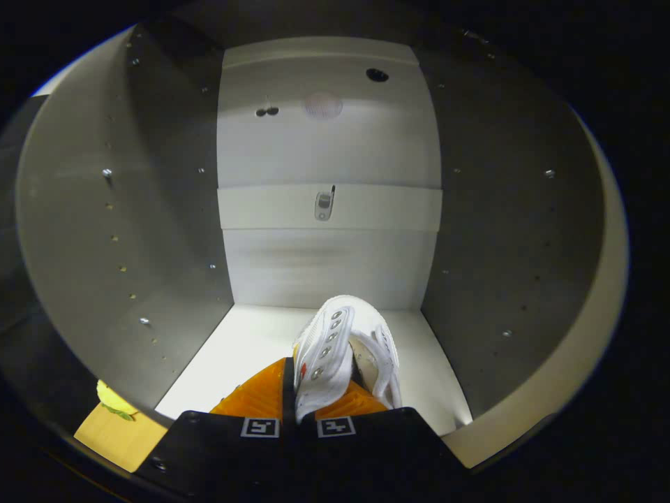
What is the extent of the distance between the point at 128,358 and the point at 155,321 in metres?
0.060

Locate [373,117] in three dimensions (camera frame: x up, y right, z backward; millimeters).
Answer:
(221, 63, -274)

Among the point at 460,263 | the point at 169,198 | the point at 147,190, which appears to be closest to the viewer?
the point at 147,190

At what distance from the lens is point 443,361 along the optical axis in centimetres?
24.3

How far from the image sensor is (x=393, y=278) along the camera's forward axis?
0.349m

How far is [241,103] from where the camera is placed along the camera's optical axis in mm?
262

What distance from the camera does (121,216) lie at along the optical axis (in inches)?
5.17

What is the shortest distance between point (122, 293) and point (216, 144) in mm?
278

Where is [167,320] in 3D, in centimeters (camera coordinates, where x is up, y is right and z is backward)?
(-8.6, -18.1, -19.0)

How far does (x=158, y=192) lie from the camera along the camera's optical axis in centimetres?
17.9

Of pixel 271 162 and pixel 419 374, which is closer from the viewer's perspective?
pixel 419 374

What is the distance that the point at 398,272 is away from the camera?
0.345 meters

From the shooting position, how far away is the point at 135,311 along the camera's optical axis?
0.144 m

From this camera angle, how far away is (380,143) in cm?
28.7

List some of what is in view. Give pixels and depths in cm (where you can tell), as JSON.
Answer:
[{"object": "white shoe", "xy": [340, 350]}, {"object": "pale floor", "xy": [246, 350], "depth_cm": 25.7}]

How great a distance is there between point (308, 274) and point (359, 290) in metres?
0.086

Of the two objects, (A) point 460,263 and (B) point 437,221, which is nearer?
(A) point 460,263

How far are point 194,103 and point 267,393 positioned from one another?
373mm
